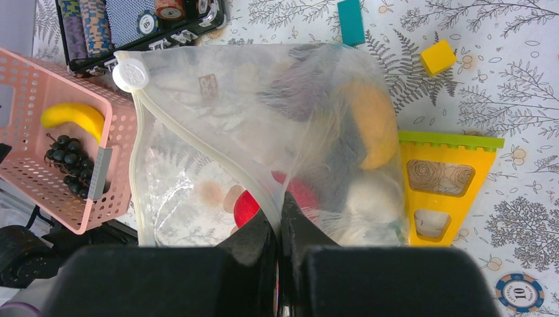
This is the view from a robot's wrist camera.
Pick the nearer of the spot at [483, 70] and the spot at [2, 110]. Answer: the spot at [483, 70]
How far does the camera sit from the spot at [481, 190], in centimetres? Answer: around 30.1 centimeters
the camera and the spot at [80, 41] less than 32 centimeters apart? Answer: no
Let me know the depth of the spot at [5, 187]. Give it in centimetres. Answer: around 62.9 centimeters
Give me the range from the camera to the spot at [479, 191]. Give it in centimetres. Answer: around 30.2 centimeters
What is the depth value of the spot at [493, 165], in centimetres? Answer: around 29.5 centimeters
